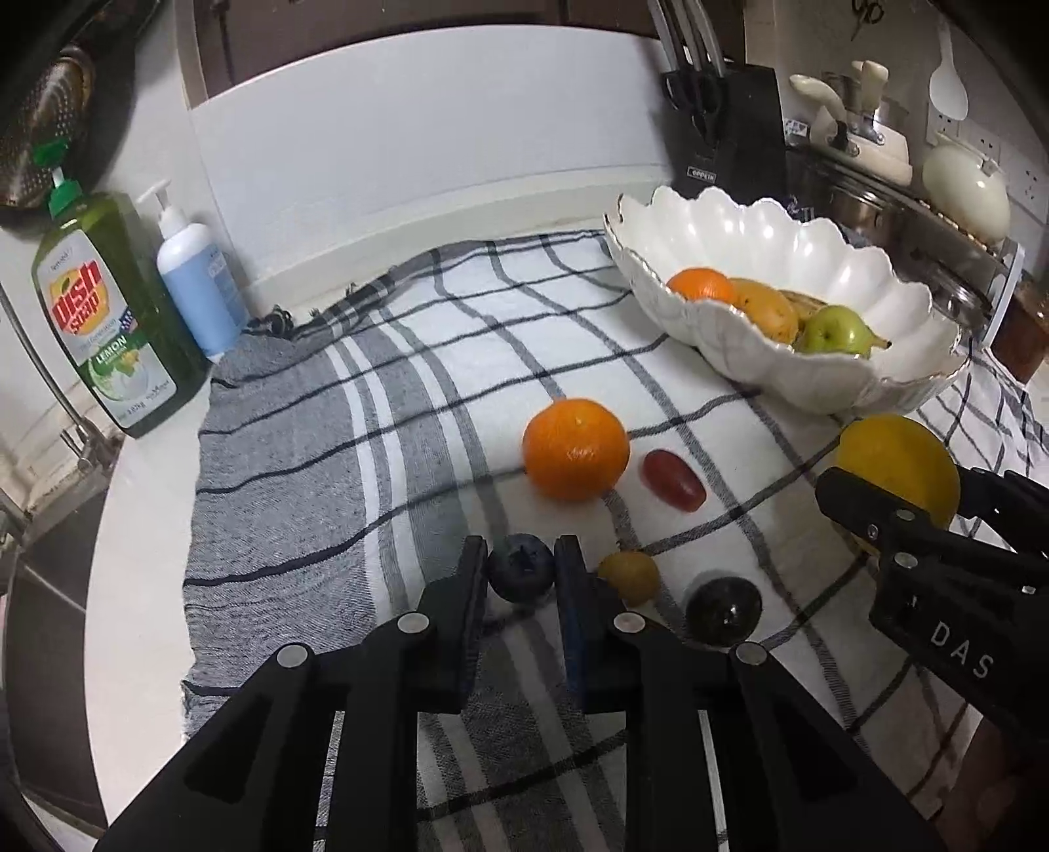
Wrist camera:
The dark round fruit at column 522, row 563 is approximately 2.1 centimetres in width.
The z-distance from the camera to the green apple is 18.0 centimetres.
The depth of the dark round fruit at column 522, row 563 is 11.5 centimetres.
